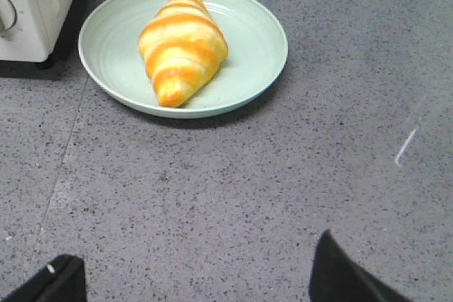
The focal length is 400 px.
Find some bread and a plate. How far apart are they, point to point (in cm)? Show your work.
Bread: pixel (182, 44), depth ≈ 35.4 cm
Plate: pixel (254, 35), depth ≈ 41.7 cm
Offset across the image ≈ 7.9 cm
Depth offset = 41.7 − 35.4 = 6.3 cm
Distance = √(offset across the image² + depth offset²) = √(7.9² + 6.3²) = 10.1 cm
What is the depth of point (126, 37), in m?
0.419
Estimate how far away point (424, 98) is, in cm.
38.5
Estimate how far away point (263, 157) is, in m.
0.340
